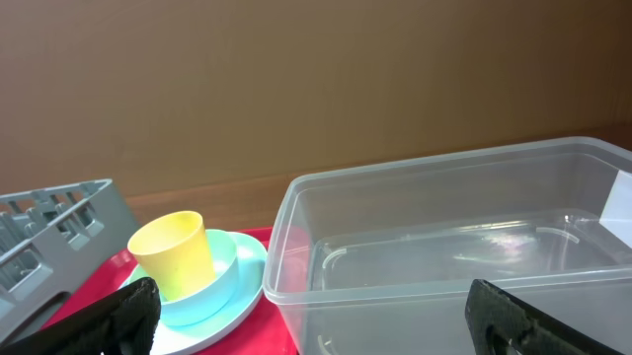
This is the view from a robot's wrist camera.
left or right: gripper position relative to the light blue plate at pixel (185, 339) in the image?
right
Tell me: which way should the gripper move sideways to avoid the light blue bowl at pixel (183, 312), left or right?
right
